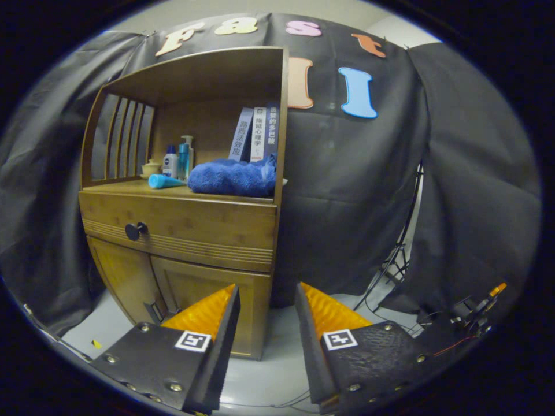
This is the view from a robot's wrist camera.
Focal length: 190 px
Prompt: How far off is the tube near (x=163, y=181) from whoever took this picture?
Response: 35.9 cm

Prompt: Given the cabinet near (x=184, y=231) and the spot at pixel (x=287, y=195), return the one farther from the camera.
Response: the spot at pixel (x=287, y=195)

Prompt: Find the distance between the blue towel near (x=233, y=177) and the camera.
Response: 30.5 cm

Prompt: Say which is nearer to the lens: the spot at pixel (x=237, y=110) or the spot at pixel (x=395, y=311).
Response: the spot at pixel (x=237, y=110)

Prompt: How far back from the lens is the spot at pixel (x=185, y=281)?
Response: 35.2 cm

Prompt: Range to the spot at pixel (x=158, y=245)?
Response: 32.8 cm

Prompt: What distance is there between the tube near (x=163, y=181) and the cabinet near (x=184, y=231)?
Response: 14.6 cm

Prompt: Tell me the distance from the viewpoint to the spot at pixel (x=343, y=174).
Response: 68.9 cm

